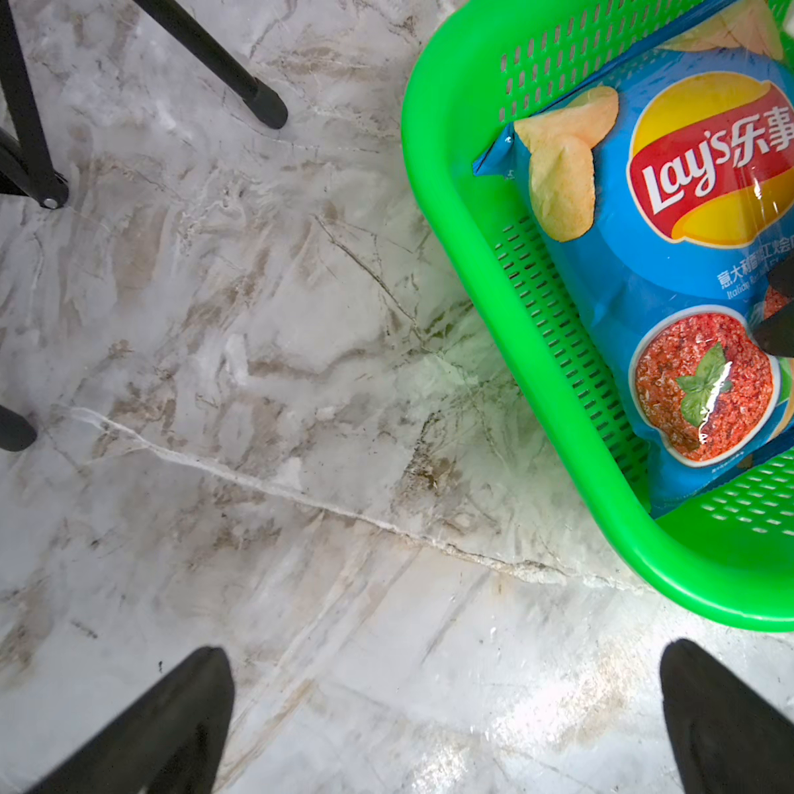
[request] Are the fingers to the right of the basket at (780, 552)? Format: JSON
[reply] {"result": false}
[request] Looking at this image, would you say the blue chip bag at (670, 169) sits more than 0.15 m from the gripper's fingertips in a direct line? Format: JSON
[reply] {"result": true}
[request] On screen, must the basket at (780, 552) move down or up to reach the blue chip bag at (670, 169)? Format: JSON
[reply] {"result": "up"}
